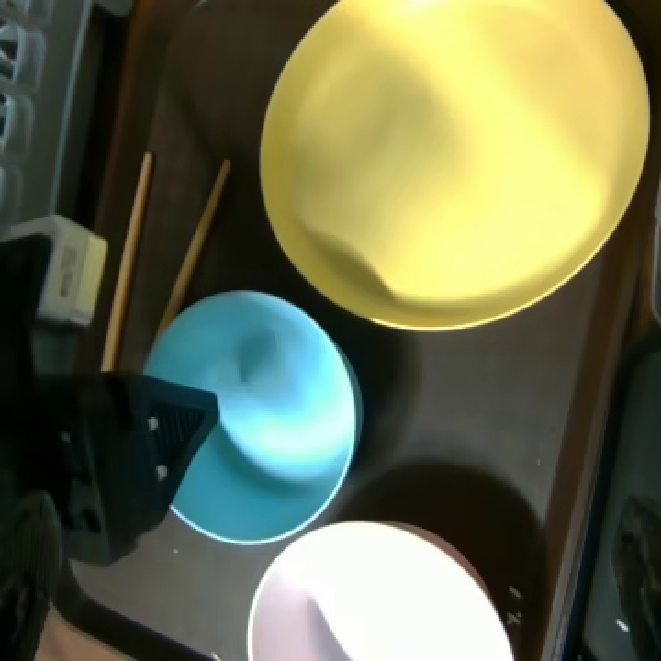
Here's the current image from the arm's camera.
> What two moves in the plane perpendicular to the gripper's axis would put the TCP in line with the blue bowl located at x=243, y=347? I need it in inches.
1.9 inches to the left, then 2.9 inches down
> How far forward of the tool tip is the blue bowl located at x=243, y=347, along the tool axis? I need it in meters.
0.218 meters
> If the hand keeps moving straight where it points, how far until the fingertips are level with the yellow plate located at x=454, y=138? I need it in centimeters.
24.2 centimeters
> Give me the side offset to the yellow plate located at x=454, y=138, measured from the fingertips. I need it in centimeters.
6.2 centimeters to the right
